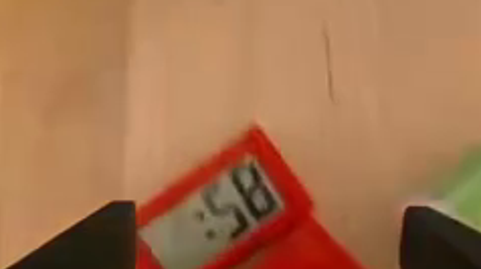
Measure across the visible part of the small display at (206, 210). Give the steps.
True size ≈ 3.3 cm
Opposite edges: (184, 176), (240, 260)
Size in pixels = sqrt((240 - 184)^2 + (260 - 176)^2) = 101 px
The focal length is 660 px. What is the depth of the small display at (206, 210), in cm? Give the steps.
Depth = focal length * true size / size in pixels = 660 * 3.3 / 101 = 21.6 cm
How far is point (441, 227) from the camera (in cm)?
9.5
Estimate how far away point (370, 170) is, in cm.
22.9
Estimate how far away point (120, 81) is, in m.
0.24
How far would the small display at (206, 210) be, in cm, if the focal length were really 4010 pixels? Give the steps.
Depth = focal length * true size / size in pixels = 4010 * 3.3 / 101 = 131.0 cm
